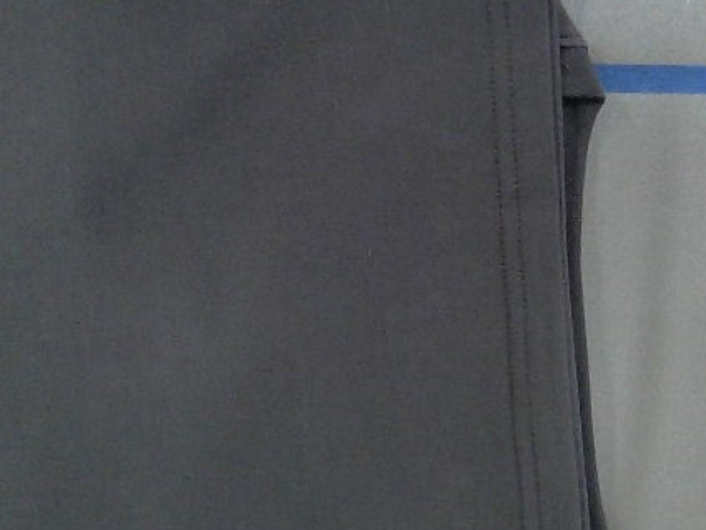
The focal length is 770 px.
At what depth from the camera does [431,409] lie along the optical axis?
0.907 ft

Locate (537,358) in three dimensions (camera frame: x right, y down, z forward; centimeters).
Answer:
(6.5, 3.3, 27.0)

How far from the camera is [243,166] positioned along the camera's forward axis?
0.941 ft

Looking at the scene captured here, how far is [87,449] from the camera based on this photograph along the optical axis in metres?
0.298

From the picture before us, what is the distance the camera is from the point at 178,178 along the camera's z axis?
29.1cm

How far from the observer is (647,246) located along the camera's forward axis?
0.864ft

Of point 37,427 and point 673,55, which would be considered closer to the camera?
point 673,55

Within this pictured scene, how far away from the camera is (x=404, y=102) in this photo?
0.905 ft

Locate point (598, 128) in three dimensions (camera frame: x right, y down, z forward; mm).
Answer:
(86, -48, 265)

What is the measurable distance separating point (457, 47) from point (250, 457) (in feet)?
0.550

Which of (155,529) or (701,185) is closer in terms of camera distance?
(701,185)

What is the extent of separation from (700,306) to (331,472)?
0.144m

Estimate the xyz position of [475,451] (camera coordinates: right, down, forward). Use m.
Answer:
(0.044, 0.067, 0.274)

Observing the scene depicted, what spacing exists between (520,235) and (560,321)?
3.3cm

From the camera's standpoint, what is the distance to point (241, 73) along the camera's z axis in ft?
0.940

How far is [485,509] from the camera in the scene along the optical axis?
0.274 metres

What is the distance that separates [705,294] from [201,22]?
207mm

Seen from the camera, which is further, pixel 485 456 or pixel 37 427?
pixel 37 427

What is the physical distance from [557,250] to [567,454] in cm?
7.2

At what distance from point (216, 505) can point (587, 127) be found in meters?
0.193

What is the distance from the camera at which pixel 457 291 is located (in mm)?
274
